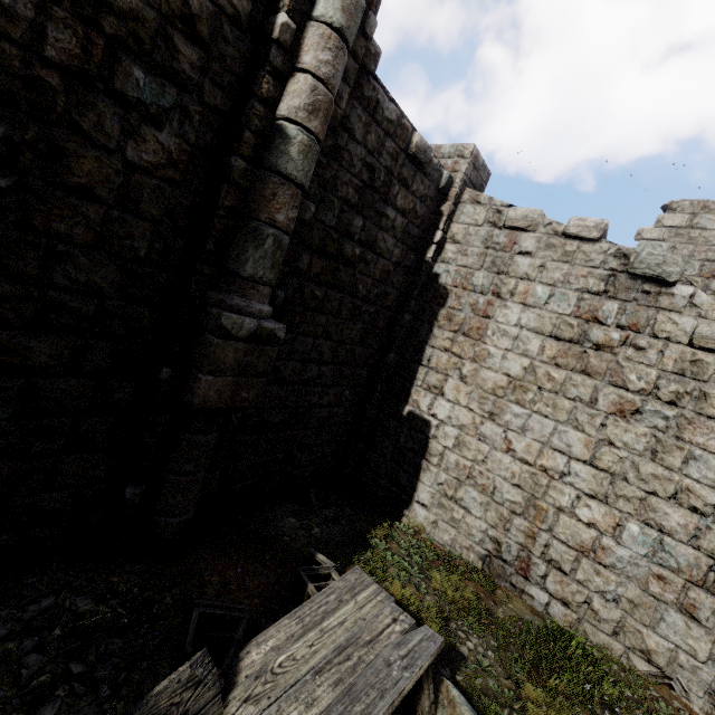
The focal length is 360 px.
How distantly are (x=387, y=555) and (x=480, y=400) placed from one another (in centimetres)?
348

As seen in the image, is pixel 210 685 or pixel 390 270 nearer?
pixel 210 685

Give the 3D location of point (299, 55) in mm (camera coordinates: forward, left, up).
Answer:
(4309, 693, 3642)

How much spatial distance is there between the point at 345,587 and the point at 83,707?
2.54 m

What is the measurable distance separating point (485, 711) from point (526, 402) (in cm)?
456

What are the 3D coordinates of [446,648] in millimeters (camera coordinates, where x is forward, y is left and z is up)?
(4738, -1177, -3857)

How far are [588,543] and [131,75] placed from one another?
29.0 feet

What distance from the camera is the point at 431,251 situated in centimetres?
816

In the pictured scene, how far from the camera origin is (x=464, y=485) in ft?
24.1

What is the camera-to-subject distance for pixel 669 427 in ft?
18.5

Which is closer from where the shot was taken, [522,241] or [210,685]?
[210,685]

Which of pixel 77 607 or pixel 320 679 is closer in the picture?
pixel 320 679

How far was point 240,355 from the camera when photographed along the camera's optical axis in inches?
179

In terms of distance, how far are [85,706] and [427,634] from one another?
3.05 meters

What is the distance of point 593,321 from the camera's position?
21.0 feet

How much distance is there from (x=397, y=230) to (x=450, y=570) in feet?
21.8

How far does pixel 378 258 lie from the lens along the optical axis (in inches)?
285

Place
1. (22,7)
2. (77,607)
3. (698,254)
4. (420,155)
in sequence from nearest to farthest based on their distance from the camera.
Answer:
(22,7), (77,607), (420,155), (698,254)

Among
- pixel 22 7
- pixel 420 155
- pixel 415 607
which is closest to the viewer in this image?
pixel 22 7

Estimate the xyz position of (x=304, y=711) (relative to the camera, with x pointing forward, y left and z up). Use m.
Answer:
(3.00, 0.45, -2.97)

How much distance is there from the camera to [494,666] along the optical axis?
4816 mm

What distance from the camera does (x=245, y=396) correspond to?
4.82m

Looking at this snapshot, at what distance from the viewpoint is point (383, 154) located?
638 centimetres
